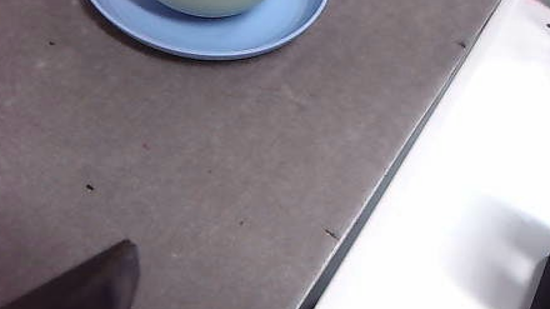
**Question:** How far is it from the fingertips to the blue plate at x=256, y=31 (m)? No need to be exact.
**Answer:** That's about 0.36 meters.

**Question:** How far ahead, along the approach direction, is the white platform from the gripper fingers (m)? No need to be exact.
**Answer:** About 0.30 meters along the axis.

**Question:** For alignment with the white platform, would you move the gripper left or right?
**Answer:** Confirmed: right.

